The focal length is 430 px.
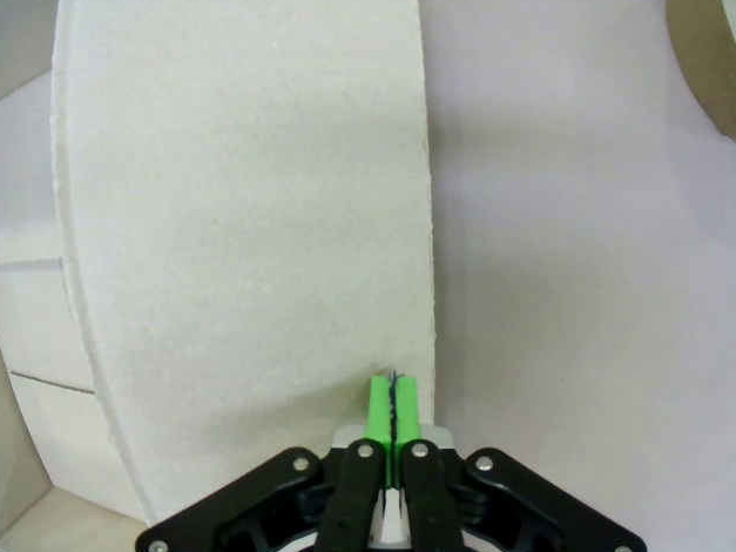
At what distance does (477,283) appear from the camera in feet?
0.599

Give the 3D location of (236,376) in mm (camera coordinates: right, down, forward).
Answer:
(-42, 32, 128)

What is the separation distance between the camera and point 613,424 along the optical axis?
0.186 meters

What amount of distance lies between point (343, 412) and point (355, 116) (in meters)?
0.102

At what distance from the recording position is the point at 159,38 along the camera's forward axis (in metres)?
0.097

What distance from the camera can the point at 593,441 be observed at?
0.624 ft

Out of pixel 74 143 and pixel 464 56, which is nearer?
pixel 74 143

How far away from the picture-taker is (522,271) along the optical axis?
0.583 ft

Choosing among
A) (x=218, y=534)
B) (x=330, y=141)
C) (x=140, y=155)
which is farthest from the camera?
(x=330, y=141)

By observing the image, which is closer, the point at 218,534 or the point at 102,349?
the point at 218,534

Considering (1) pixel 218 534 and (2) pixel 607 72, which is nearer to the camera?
(1) pixel 218 534

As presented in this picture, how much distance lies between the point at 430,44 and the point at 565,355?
15.5 centimetres

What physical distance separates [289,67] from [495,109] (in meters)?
0.092

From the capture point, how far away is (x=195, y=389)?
0.402ft

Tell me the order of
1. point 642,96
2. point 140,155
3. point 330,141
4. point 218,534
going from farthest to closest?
point 642,96 > point 330,141 > point 140,155 > point 218,534

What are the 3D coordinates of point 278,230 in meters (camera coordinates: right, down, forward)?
(-0.027, -0.014, 0.126)

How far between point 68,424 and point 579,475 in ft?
1.169

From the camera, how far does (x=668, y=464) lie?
18.5 centimetres

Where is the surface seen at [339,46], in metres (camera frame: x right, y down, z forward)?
(-0.009, -0.075, 0.122)

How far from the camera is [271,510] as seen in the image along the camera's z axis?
85 mm

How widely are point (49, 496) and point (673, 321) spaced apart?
1.637 feet

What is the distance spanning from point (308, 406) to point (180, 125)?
0.100m

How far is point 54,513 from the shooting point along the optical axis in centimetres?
25.2
